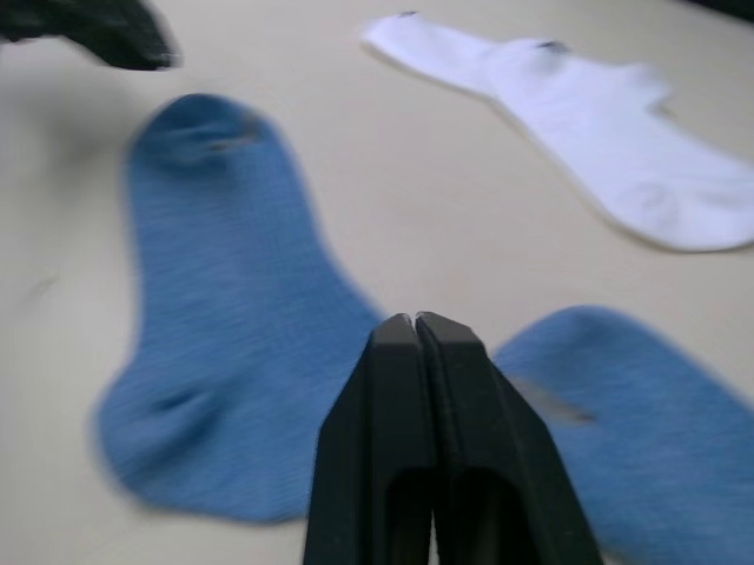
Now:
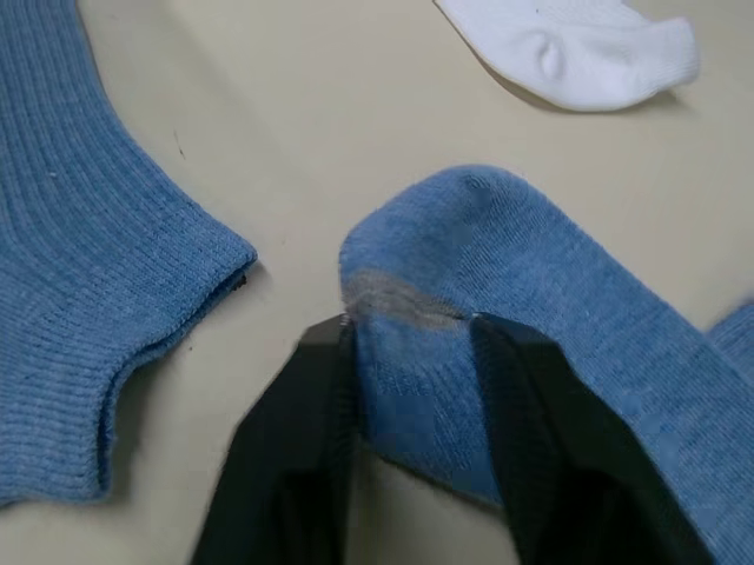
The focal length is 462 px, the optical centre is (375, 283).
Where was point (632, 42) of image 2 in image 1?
[740, 193]
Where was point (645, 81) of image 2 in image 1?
out of view
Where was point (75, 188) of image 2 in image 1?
[313, 312]
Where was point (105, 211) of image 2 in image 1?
[331, 328]
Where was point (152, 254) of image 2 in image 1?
hidden
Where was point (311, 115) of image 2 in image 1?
[465, 259]
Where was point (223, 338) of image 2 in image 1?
hidden
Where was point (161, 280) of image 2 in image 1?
hidden
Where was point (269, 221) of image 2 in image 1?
hidden
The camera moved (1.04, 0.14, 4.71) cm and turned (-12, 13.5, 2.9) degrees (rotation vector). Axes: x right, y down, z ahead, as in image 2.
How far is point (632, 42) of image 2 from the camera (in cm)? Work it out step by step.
Same point in image 1: (740, 193)
Lens distortion: too large to triangulate
Depth by eye ~ 18.3 cm
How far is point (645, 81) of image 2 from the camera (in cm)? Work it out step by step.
Same point in image 1: out of view, so can't triangulate
Depth by eye ~ 17.3 cm
